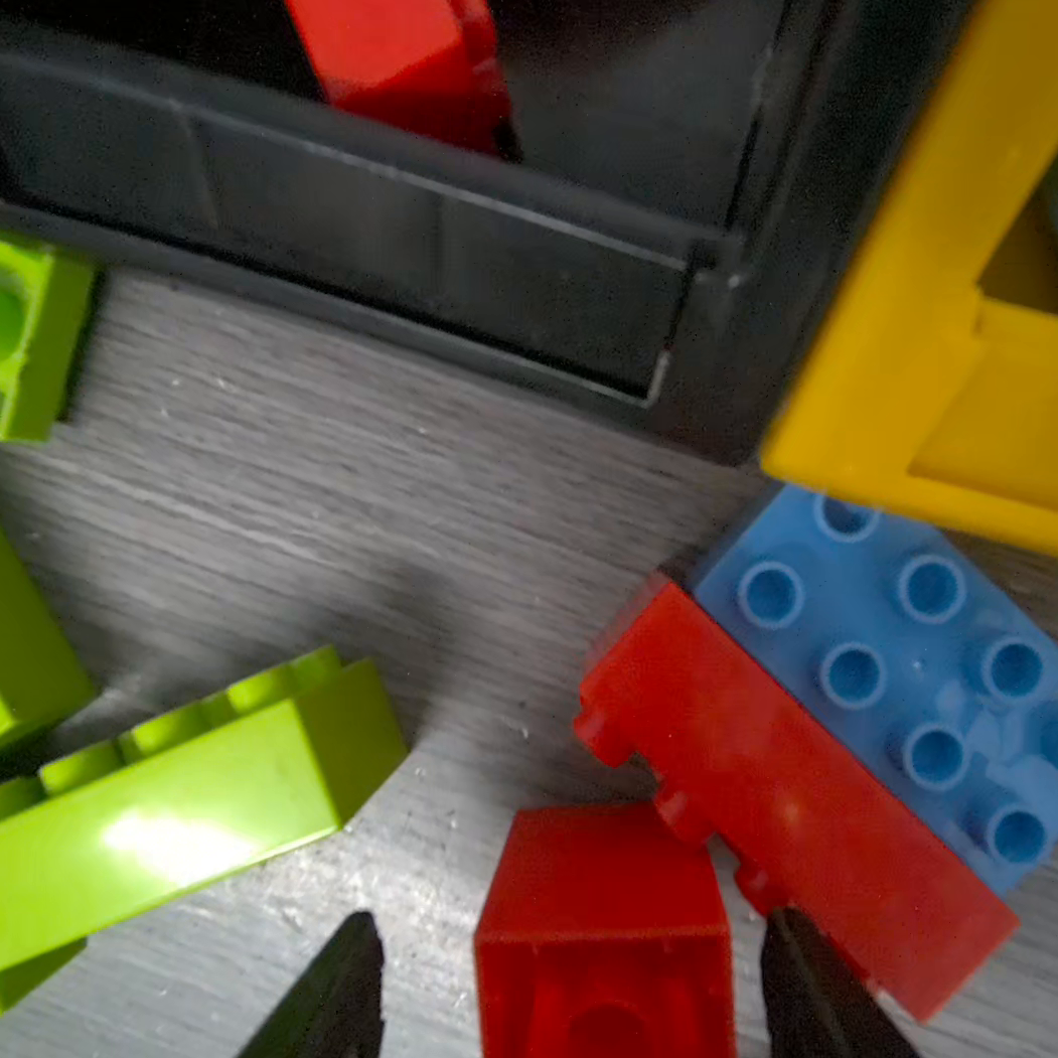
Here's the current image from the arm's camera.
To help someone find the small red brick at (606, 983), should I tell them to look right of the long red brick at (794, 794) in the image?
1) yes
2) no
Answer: 2
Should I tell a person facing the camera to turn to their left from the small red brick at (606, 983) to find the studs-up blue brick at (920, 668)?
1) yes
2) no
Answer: 1
